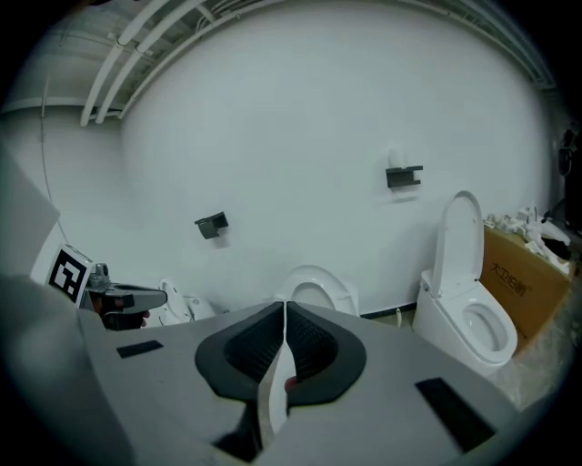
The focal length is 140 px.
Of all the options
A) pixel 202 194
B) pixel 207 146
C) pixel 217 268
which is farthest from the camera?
pixel 217 268

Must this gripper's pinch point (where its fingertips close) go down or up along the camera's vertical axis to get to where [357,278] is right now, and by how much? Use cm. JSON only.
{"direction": "down", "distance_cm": 22.8}

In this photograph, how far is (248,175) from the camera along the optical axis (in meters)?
0.700

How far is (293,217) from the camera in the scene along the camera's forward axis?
29.29 inches

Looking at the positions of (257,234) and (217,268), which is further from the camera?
(217,268)

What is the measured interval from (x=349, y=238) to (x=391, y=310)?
76.3 cm

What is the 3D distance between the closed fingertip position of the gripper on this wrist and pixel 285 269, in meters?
0.784

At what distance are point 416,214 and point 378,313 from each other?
2.585 ft

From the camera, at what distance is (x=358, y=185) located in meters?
0.630

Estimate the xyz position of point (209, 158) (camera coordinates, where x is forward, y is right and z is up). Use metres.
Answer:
(0.695, -0.469, 0.451)

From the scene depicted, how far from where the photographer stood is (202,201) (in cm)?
80.1

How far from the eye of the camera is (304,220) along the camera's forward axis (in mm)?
741

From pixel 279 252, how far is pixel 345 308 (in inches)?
18.93

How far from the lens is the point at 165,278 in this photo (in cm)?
74.9

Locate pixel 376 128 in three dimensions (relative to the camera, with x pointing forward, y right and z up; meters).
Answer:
(0.511, 0.432, 0.521)

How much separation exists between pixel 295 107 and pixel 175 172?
0.871 metres

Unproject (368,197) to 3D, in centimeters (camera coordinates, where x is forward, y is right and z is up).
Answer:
(64.0, 41.6, 19.3)

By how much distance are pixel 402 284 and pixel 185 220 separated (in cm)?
163.5

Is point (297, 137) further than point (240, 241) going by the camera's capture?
No

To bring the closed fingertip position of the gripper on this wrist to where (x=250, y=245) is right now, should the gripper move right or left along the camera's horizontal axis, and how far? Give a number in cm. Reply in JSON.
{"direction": "left", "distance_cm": 23.2}

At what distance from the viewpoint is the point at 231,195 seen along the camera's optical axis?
2.479ft

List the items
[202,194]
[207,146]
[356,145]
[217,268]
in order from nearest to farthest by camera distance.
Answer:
[356,145] < [207,146] < [202,194] < [217,268]

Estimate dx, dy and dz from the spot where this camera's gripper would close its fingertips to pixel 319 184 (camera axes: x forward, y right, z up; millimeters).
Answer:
(556, 165, 306)

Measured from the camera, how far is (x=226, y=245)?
883mm

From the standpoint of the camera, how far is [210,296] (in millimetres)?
1120

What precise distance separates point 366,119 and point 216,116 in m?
0.813
